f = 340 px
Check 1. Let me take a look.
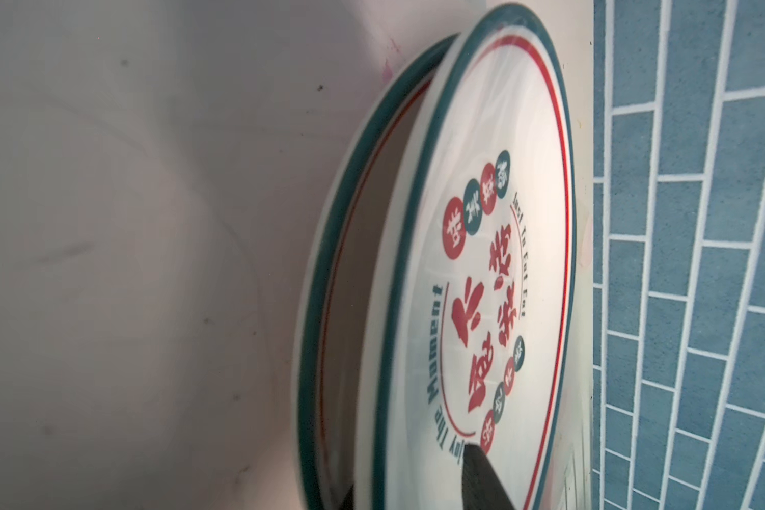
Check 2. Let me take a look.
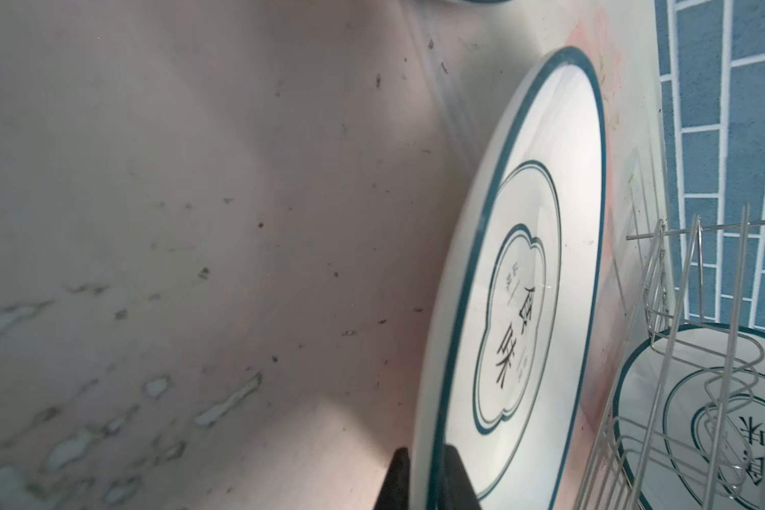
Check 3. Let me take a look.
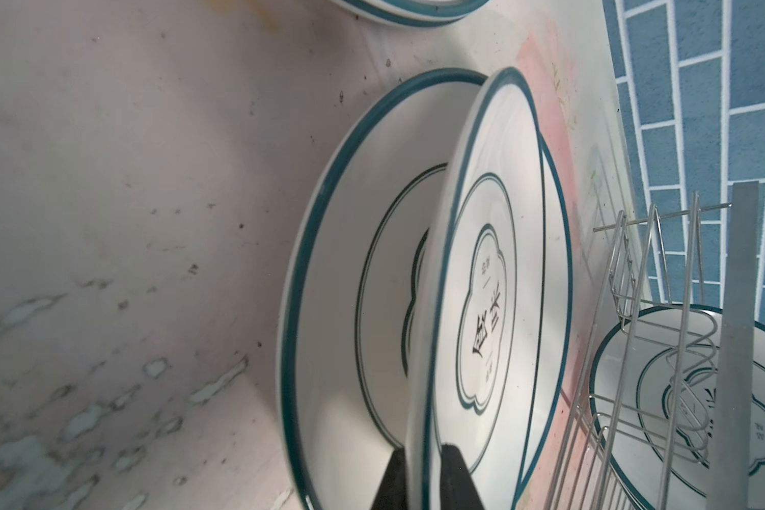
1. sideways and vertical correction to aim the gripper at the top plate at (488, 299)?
right 3.1 centimeters, up 0.5 centimeters
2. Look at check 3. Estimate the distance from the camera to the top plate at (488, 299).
approx. 15.4 centimeters
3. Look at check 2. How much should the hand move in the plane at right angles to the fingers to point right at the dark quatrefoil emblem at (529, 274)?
right 5.1 centimeters, up 1.2 centimeters
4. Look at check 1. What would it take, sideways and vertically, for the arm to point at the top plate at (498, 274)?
right 3.8 centimeters, up 0.9 centimeters
